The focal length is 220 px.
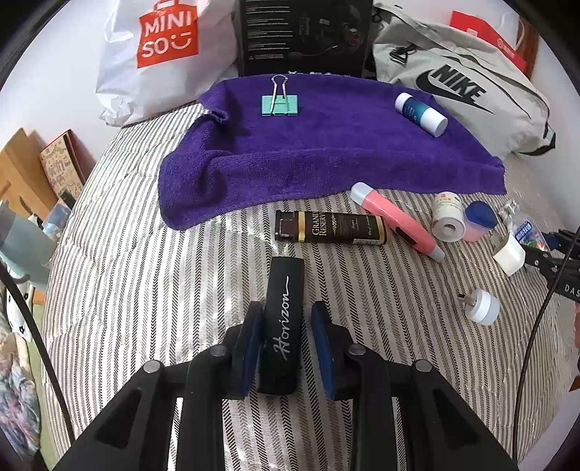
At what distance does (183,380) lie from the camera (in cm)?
6.4

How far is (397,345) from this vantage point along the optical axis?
0.114 m

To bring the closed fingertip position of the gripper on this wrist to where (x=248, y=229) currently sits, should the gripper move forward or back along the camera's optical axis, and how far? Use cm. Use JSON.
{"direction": "forward", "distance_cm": 2.4}

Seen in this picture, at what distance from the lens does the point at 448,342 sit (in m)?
0.111

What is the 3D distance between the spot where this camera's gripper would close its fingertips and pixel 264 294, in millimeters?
16

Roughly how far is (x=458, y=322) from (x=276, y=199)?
16.5 cm

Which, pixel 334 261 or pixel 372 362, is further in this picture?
pixel 334 261

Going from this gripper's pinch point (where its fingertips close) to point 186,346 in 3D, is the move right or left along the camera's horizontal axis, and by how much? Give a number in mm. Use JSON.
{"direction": "left", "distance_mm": 59}

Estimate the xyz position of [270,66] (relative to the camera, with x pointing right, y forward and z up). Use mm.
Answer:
(-27, 271, 303)

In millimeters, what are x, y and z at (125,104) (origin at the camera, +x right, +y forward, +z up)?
(-241, 212, 222)

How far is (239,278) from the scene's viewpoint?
0.137 meters

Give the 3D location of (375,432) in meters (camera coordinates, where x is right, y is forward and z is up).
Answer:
(0.023, 0.040, -0.047)

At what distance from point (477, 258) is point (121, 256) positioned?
0.300m

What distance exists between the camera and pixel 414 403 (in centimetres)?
4.9

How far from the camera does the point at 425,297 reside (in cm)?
12.8

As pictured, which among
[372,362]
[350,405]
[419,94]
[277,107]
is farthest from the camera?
[419,94]

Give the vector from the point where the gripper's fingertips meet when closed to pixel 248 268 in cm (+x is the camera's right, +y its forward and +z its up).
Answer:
(-2.4, 0.9, 2.4)

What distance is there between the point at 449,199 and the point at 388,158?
0.060 m

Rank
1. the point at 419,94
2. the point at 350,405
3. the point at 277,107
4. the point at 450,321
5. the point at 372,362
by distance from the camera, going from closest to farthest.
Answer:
the point at 372,362 → the point at 350,405 → the point at 450,321 → the point at 277,107 → the point at 419,94

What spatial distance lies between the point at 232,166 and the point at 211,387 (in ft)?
0.419

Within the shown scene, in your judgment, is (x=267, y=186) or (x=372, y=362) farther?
(x=267, y=186)

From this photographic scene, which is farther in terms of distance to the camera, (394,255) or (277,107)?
(277,107)

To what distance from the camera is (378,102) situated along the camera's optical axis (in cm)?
26.2

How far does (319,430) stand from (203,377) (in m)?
0.078

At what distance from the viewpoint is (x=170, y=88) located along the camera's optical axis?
0.220 metres

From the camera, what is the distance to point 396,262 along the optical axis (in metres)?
0.141
